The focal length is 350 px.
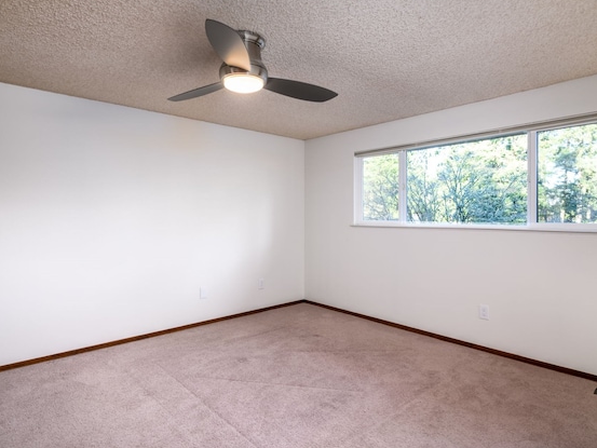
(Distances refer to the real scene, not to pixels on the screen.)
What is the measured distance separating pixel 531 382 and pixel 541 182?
1594 millimetres

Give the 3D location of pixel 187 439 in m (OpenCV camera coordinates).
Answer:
(-0.61, 1.17, 1.90)

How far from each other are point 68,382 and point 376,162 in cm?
366

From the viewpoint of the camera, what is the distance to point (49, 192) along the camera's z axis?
294cm

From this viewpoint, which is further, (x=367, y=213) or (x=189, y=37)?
(x=367, y=213)

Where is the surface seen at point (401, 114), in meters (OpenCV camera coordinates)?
(1.07, -1.14, 3.68)

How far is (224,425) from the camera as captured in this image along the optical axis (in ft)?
6.66

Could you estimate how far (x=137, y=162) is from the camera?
3439mm

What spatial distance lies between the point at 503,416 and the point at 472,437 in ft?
1.15

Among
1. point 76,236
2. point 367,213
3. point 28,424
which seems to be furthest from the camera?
point 367,213

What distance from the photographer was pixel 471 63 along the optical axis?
244cm

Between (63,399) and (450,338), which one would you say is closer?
(63,399)

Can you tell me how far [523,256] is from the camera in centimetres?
302

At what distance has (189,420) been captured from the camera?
208cm

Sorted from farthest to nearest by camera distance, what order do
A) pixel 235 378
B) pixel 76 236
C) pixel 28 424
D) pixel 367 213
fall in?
pixel 367 213 → pixel 76 236 → pixel 235 378 → pixel 28 424

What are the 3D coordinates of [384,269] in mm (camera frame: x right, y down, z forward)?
(988, 519, 4048)

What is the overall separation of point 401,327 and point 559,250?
5.45ft

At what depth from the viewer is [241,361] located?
2916 mm

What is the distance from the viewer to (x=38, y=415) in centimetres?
211

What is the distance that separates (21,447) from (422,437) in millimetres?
2148

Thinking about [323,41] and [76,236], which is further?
[76,236]

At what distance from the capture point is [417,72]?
2.60 m

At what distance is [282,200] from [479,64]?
2.85 m
